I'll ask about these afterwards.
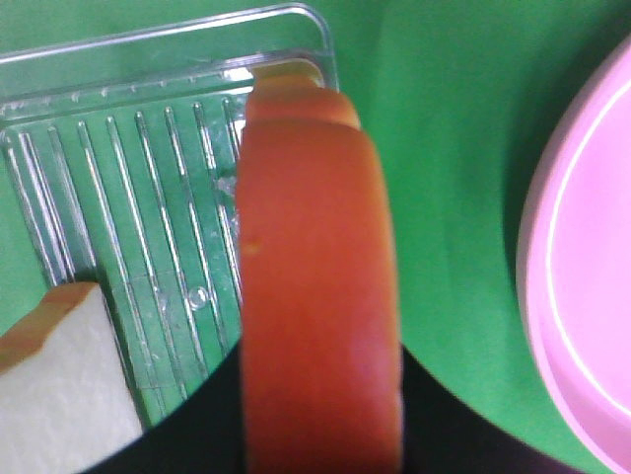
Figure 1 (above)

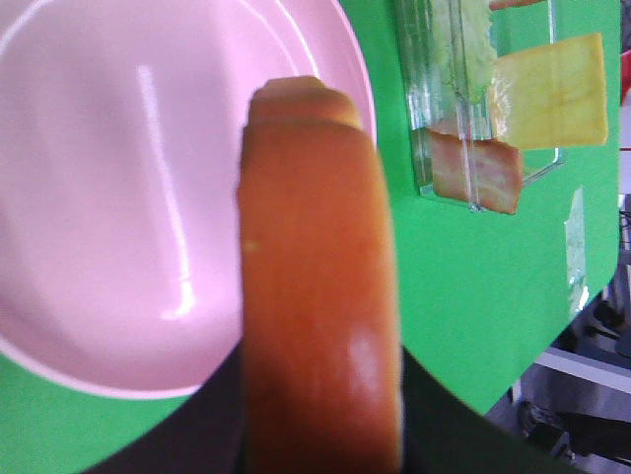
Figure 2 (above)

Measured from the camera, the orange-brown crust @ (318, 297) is 6.0 cm away.
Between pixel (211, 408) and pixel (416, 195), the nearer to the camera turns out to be pixel (211, 408).
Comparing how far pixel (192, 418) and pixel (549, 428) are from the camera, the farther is pixel (549, 428).
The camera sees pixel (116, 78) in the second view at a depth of 20.3 cm.
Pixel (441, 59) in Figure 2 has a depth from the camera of 30.7 cm.
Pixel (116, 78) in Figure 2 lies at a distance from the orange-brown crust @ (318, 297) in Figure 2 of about 17.8 cm.
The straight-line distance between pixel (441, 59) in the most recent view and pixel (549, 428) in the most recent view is 40.3 cm.
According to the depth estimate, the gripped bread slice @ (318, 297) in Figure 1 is 5.9 cm from the camera.
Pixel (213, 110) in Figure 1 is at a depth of 18.1 cm.
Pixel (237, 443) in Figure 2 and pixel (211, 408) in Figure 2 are 1.2 cm apart.
